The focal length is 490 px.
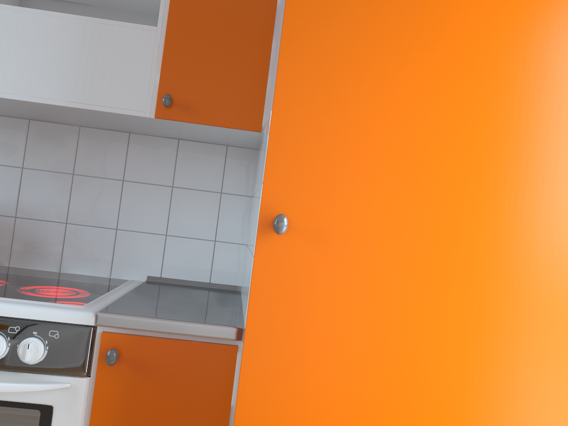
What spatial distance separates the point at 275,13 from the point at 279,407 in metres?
1.18

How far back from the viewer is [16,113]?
1756 mm

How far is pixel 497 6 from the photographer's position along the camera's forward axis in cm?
99

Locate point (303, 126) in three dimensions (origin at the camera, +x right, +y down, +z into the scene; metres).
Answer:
(0.07, -0.16, 0.98)

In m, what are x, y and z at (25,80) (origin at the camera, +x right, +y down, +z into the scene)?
(-0.75, -0.39, 1.51)

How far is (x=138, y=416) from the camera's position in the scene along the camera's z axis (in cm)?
119

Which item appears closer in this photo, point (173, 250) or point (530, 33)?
point (530, 33)

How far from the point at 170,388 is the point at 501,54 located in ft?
3.45

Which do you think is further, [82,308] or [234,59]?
[234,59]

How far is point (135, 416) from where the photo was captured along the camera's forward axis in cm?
119

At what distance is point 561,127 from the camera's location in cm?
97

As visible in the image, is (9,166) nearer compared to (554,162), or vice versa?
(554,162)

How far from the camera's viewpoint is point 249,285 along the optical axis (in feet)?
4.07

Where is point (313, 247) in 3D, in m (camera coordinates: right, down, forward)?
(0.09, 0.08, 0.97)

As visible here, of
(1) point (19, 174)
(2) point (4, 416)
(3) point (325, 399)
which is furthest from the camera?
(1) point (19, 174)

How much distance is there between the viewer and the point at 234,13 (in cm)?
156

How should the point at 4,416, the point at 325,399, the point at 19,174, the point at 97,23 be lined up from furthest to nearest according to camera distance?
the point at 19,174 > the point at 97,23 > the point at 4,416 > the point at 325,399

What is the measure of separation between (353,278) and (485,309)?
264mm

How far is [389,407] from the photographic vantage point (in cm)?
96

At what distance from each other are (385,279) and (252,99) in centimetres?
81

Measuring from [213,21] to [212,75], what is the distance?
17 centimetres

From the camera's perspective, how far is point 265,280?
969mm

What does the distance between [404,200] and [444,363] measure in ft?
1.07
